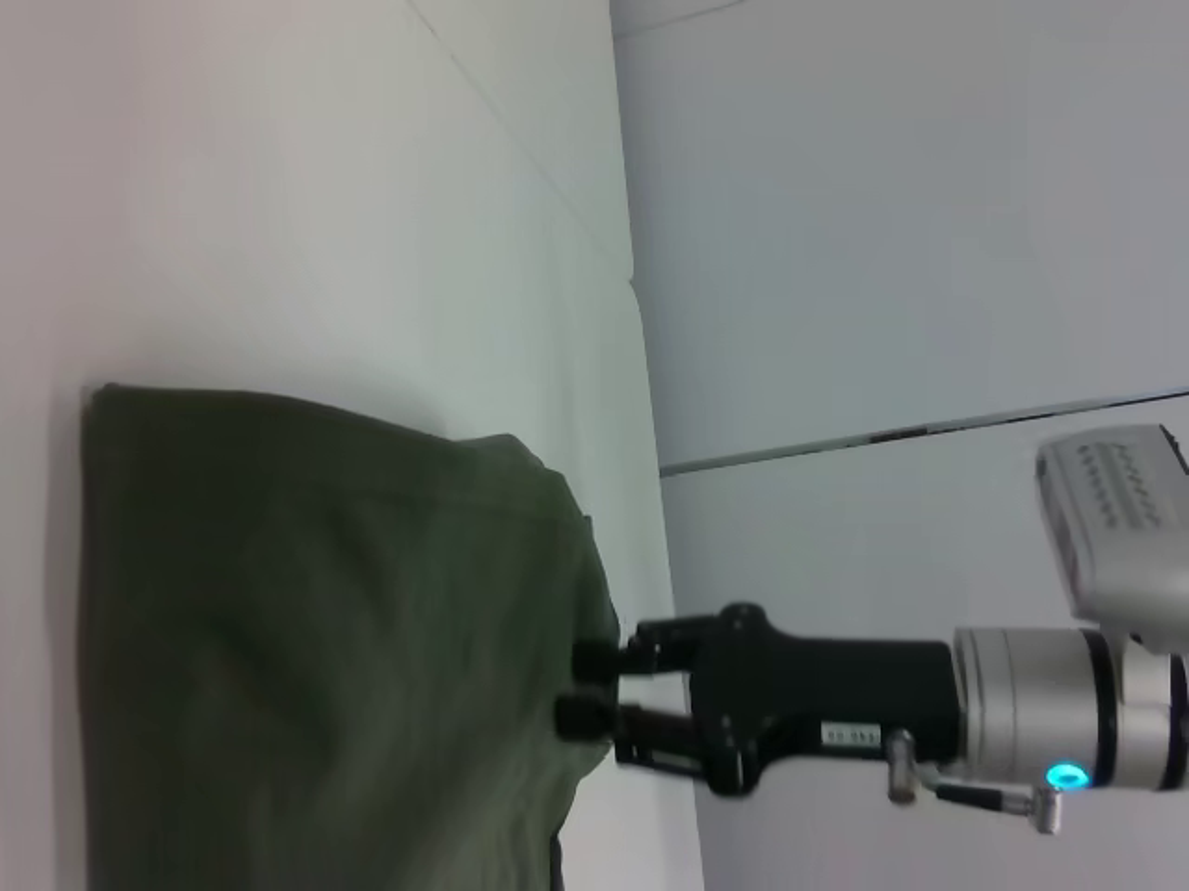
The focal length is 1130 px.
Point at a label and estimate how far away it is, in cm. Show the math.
Position in the image: (836, 734)
Endpoints: (821, 734), (879, 737)
Size in the image = sqrt((879 - 821)^2 + (737 - 734)^2) = 58 px
Real size ≈ 2.1 cm
Depth = focal length * real size / size in the image = 1130 * 2.1 / 58 = 40.9 cm
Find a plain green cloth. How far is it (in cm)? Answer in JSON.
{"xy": [274, 630], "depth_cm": 26.1}
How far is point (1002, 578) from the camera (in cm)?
79.9
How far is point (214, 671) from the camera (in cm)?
25.3
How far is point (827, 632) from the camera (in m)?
0.826
